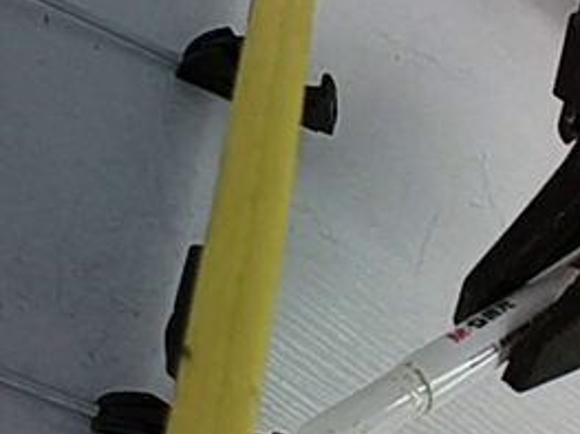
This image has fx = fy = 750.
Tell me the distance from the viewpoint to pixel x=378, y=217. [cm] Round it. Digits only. 36
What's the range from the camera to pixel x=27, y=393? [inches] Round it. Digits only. 9
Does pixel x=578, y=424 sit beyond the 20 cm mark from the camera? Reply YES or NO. YES.
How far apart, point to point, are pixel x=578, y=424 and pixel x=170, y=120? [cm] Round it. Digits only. 27
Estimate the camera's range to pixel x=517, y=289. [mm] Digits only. 133
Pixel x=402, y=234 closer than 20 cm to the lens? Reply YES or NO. NO.
